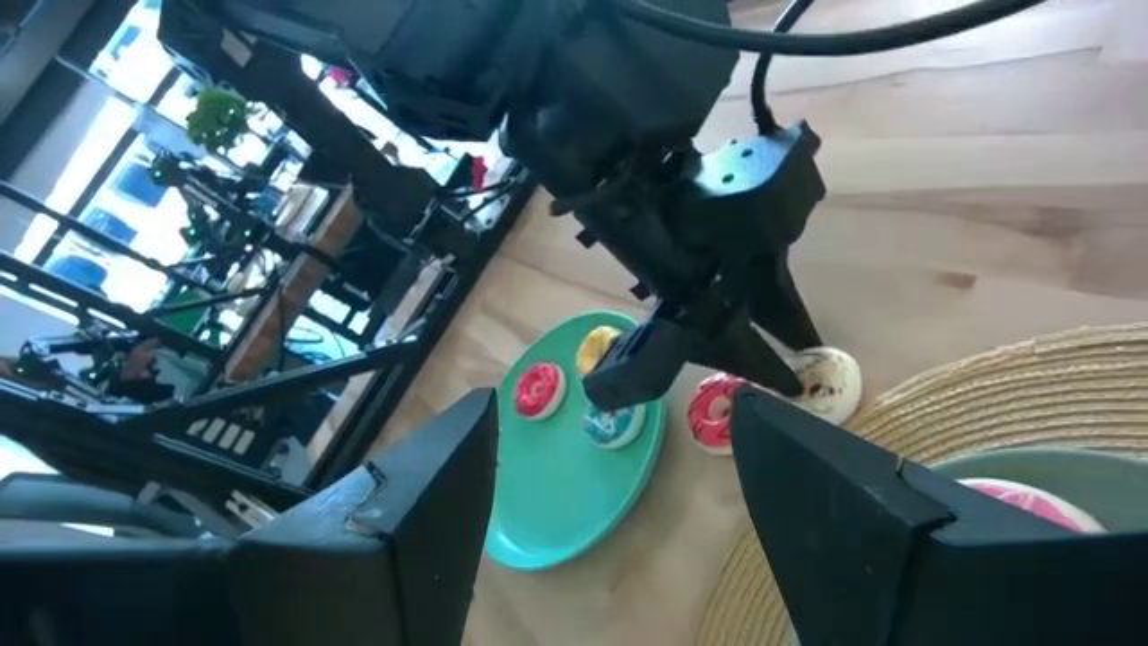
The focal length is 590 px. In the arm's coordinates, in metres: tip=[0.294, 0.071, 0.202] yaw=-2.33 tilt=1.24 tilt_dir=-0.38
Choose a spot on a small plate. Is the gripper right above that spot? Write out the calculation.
Small plate: pixel (567, 485)
Spot straight below the gripper: (1013, 625)
Offset right in the image ≈ -0.228 m
Offset up in the image ≈ 0.127 m
Image right, in the arm's axes = (cos(yaw), sin(yaw)) = (cos(-2.33), sin(-2.33)) = (-0.688, -0.725)
Image up, in the arm's axes = (-sin(yaw), cos(yaw)) = (0.725, -0.688)
Move = offset right × image right + offset up × image up = -0.228 × (-0.688, -0.725) + 0.127 × (0.725, -0.688) = (0.249, 0.078) m
Goal = tip + move = (0.294, 0.071) + (0.249, 0.078) = (0.543, 0.149) m
Distance to move = √(0.249² + 0.078²) = 0.261 m
Lined up (within 0.02 m)? 0.261 ≥ 0.02, so no
